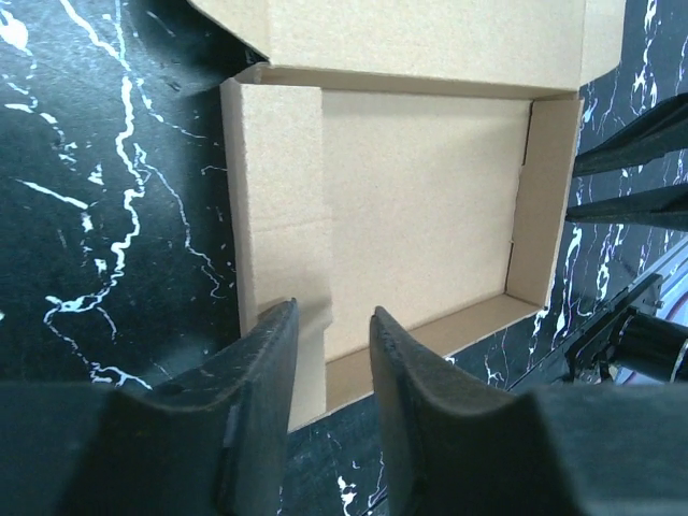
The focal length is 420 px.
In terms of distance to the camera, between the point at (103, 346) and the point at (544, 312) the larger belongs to the point at (544, 312).
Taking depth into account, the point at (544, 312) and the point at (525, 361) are 0.044 m apart.
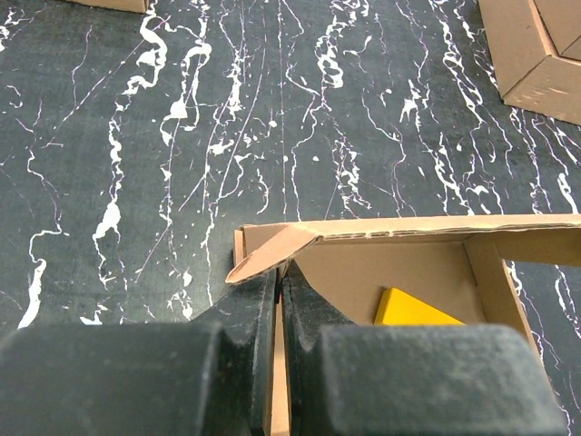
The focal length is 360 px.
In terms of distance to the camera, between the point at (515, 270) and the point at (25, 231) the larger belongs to the point at (515, 270).
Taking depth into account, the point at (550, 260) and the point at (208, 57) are 0.314 m apart.
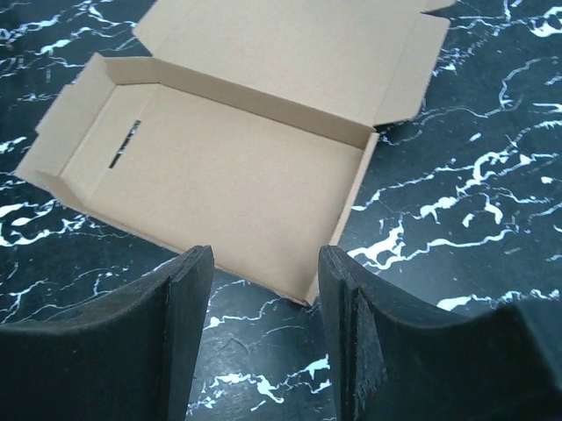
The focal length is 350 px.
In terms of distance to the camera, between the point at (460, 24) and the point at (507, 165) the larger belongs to the point at (460, 24).
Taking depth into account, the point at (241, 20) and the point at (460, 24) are 0.193 m apart.
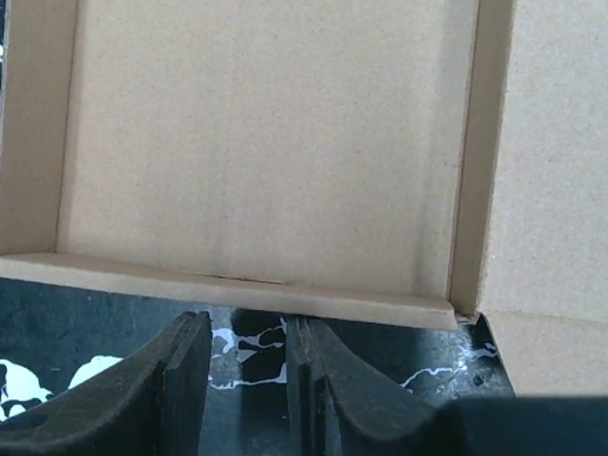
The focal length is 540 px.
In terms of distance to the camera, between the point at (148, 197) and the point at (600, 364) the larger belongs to the point at (148, 197).
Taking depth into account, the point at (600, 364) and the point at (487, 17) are 0.102 m apart.
